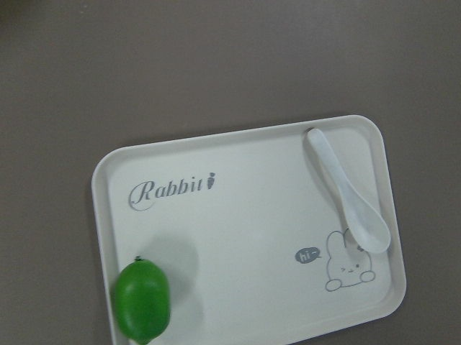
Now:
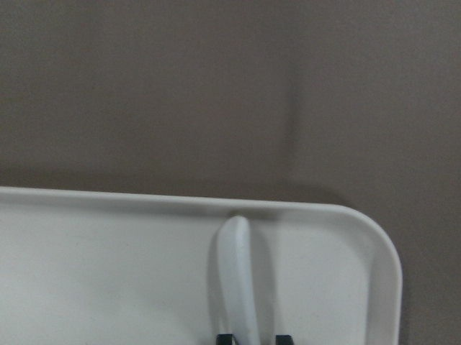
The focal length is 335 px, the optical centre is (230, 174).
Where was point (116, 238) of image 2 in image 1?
[265, 149]
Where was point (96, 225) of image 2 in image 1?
[255, 145]
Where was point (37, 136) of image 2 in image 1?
[220, 111]
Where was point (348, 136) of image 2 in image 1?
[348, 87]
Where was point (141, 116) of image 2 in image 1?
[263, 94]
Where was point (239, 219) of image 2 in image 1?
[317, 128]
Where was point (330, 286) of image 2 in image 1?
[356, 151]
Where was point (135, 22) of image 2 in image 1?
[251, 53]
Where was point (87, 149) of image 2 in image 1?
[243, 112]
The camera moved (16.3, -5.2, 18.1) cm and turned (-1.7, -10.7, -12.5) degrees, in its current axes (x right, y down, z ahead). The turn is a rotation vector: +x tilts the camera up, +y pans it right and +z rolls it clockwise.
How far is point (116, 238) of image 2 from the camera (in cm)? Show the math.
Same point in image 1: (265, 149)
Lens distortion: small
Corrected for the turn = (265, 149) rotated by (1.7, 10.7, 12.5) degrees = (336, 153)
Disparity in x = 336 - 116 = 220 px
Pixels from centre = 336 - 230 = 106 px
Depth = (focal length · move right - pixels from centre · move ahead) / disparity = (335 · 16.3 - 106 · 18.1) / 220 = (5460.5 - 1918.6) / 220 = 3541.9 / 220 = 16.1 cm
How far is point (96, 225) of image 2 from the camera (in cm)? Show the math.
Same point in image 1: (255, 145)
Lens distortion: small
Corrected for the turn = (255, 145) rotated by (1.7, 10.7, 12.5) degrees = (326, 147)
Disparity in x = 326 - 96 = 230 px
Pixels from centre = 326 - 230 = 96 px
Depth = (focal length · move right - pixels from centre · move ahead) / disparity = (335 · 16.3 - 96 · 18.1) / 230 = (5460.5 - 1737.6) / 230 = 3722.9 / 230 = 16.2 cm
